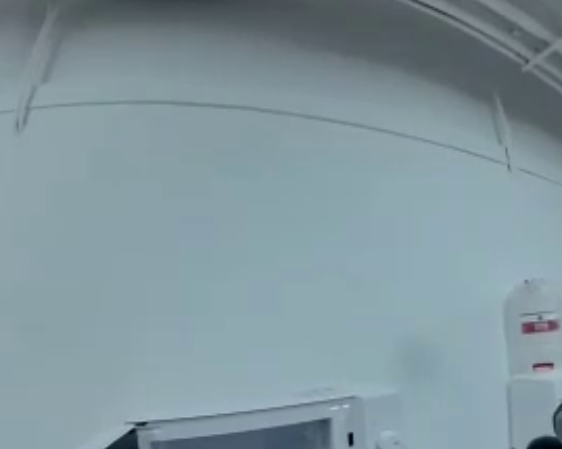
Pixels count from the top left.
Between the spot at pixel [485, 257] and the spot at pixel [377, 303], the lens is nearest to the spot at pixel [377, 303].
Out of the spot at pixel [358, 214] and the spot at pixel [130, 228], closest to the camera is the spot at pixel [130, 228].
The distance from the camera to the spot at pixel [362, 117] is 1.6 metres.
